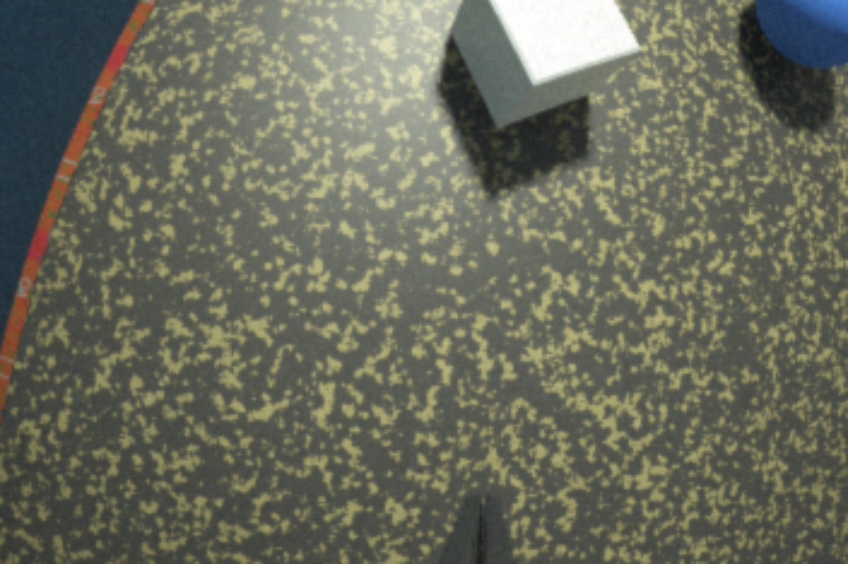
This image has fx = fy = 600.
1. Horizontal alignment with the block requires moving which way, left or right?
right
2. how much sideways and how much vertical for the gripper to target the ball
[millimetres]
145 to the right, then 155 up
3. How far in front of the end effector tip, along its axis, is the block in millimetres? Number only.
79
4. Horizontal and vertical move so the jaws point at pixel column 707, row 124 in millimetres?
98 to the right, then 95 up
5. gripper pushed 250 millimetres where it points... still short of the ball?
no
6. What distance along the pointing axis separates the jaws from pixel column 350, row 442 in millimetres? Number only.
54
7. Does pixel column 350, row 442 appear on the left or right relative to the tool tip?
left
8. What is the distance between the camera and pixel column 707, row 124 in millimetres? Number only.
262
